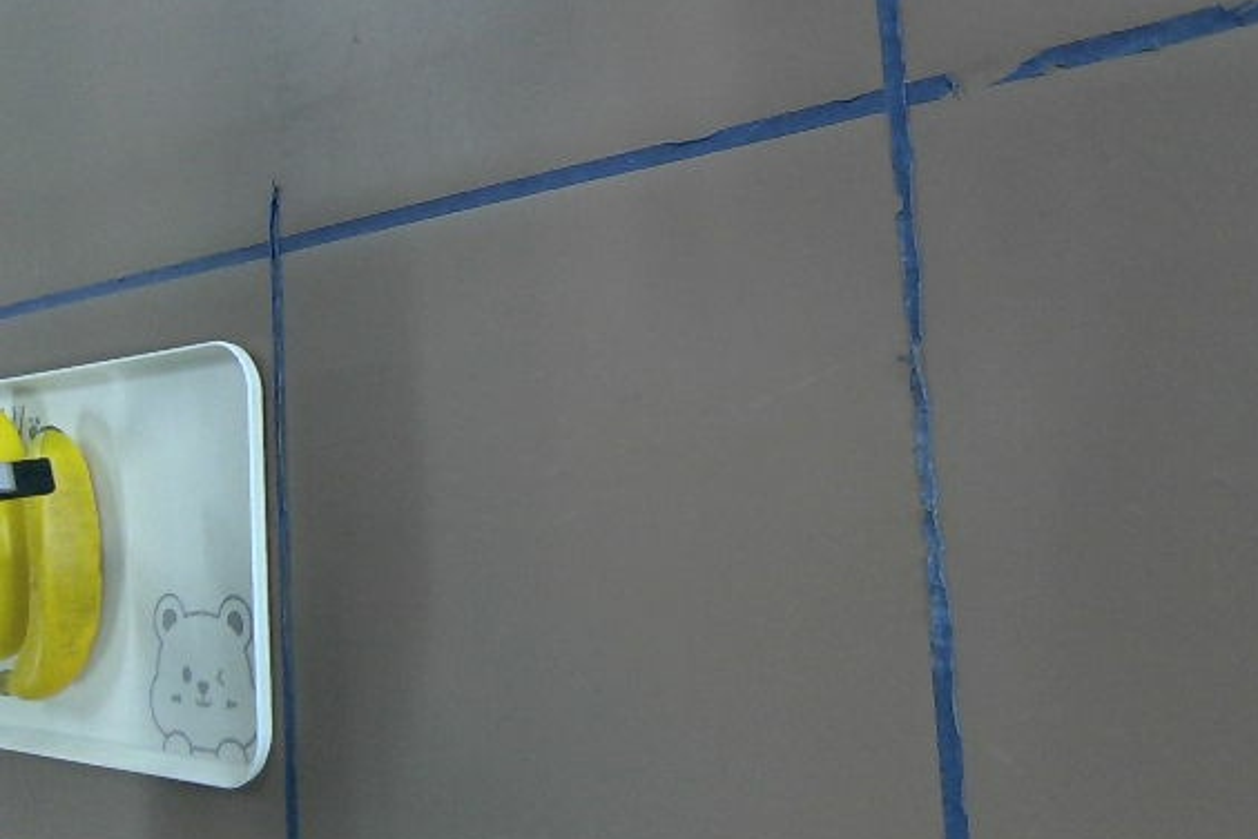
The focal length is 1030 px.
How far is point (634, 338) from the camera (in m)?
0.492
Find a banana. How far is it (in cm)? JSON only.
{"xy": [61, 518], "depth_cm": 68.0}
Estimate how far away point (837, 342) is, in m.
0.439
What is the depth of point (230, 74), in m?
0.659
